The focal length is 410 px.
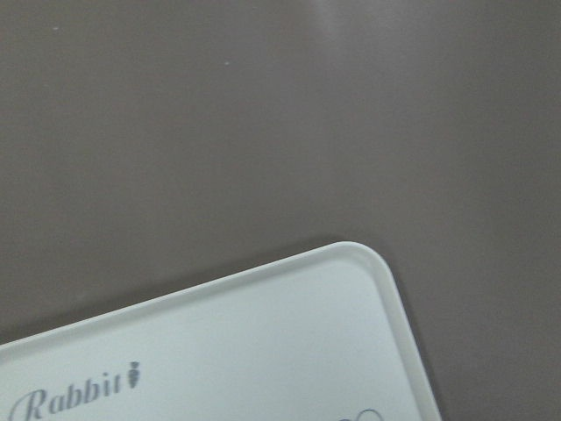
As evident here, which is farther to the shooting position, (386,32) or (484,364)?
(386,32)

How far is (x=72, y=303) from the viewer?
275 mm

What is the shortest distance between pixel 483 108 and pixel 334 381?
0.830 ft

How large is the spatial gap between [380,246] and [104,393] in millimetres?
220

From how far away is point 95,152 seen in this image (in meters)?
0.290

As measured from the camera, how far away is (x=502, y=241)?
33.1cm

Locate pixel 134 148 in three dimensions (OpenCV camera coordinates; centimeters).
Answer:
(-10.6, -4.6, 29.4)

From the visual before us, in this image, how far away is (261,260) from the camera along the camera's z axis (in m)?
0.299

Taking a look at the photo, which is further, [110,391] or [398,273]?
[398,273]

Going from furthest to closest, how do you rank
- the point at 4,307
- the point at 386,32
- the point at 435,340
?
the point at 386,32
the point at 435,340
the point at 4,307

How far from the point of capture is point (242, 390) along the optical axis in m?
0.284

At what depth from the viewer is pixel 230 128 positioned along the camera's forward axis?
0.307 metres

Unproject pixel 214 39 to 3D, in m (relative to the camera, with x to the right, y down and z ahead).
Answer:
(-0.051, -0.133, 0.314)

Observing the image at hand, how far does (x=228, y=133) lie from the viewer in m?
0.307

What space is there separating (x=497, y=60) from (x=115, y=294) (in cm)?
36.2

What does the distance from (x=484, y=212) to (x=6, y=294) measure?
35.7 cm

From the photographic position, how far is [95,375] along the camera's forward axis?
0.888 ft

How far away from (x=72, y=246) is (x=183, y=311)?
8.9 centimetres

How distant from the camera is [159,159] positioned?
0.296m

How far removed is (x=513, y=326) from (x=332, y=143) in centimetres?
20.5

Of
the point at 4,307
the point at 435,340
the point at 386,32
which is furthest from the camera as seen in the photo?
the point at 386,32

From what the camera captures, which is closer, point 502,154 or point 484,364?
point 484,364

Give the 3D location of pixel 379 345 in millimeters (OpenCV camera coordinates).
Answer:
(74, 98, 303)
